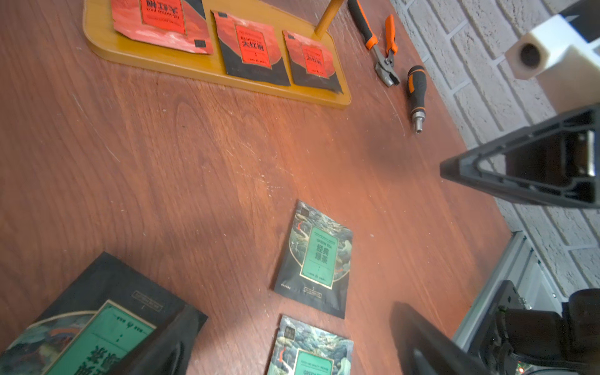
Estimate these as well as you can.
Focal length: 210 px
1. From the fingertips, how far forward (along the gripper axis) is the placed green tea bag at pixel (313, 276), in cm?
8.7 centimetres
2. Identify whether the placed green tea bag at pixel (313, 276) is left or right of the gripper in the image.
right
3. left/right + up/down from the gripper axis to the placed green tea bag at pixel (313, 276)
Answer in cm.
1.8 centimetres to the right, 7.3 centimetres down
